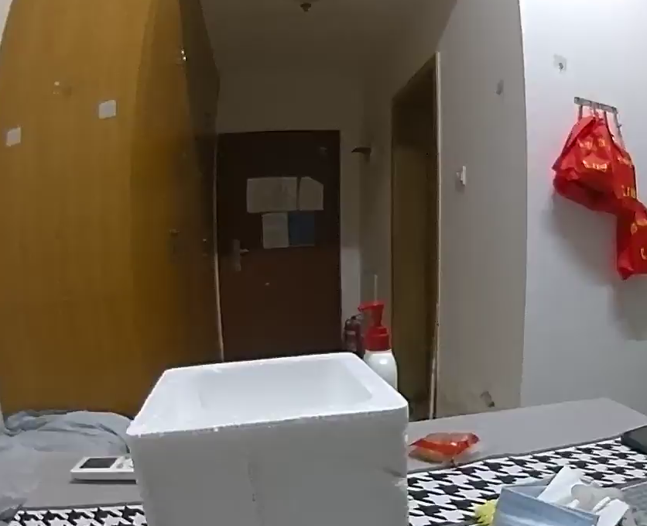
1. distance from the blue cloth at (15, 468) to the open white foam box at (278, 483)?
4.0 ft
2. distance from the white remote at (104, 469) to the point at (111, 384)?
3.3 ft
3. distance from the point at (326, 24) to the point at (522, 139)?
6.7 ft
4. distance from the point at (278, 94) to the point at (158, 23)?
8.2 ft
